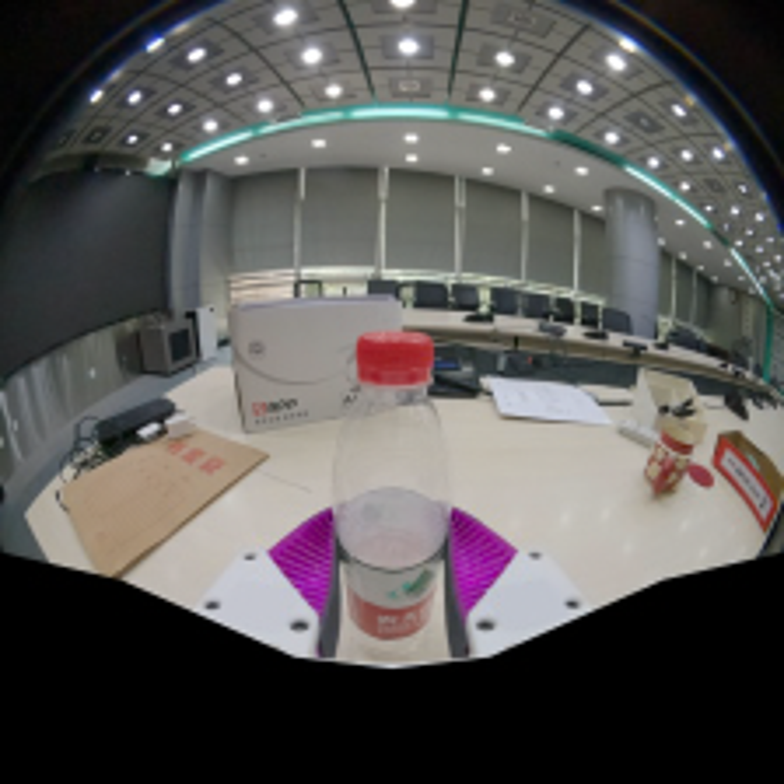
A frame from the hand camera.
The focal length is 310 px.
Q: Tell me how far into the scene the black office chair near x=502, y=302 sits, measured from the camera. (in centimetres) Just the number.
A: 460
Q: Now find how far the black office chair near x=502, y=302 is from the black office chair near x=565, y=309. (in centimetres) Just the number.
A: 164
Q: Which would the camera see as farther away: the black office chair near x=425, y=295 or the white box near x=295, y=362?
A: black office chair
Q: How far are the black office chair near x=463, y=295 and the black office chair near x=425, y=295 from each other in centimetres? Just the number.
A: 69
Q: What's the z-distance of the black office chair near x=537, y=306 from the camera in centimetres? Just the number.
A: 490
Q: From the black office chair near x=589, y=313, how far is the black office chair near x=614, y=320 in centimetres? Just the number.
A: 278
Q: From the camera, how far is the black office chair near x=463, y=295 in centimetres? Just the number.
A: 473
